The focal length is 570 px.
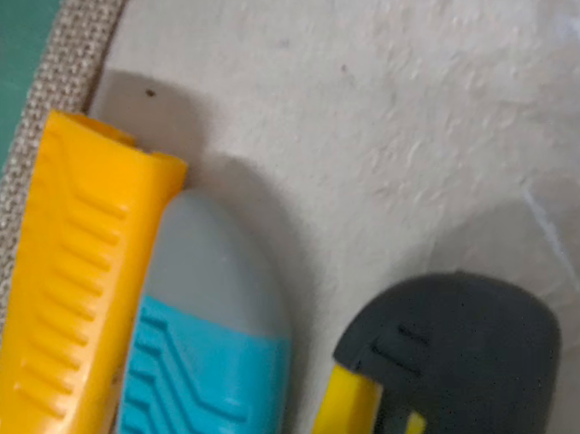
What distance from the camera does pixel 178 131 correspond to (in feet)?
0.451

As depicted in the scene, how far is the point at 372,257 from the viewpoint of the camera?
0.369ft

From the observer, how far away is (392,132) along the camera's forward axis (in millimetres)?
112

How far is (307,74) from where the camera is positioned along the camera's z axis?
0.122m

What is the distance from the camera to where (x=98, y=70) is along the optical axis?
0.149 metres

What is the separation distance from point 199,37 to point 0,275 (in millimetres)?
73

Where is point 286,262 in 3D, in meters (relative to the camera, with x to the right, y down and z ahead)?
(0.000, 0.009, 0.122)

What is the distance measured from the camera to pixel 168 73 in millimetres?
140

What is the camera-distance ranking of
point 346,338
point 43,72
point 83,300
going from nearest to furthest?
point 346,338, point 83,300, point 43,72

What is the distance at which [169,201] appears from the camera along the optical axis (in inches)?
4.88

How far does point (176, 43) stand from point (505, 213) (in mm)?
84

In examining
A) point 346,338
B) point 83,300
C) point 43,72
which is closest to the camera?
point 346,338

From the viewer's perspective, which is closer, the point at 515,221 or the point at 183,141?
the point at 515,221

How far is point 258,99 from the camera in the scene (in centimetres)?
12.7

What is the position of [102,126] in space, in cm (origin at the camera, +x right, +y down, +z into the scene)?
(-3.9, -1.8, 13.3)

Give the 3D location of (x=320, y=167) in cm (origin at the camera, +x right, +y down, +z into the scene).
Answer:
(0.7, -1.0, 11.9)

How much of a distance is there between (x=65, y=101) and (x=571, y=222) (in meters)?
0.117

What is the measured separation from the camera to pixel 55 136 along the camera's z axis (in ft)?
0.433

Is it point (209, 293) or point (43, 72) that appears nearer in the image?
point (209, 293)

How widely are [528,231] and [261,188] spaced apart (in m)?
0.056

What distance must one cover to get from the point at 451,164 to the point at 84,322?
0.080 meters

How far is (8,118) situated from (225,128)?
0.187ft
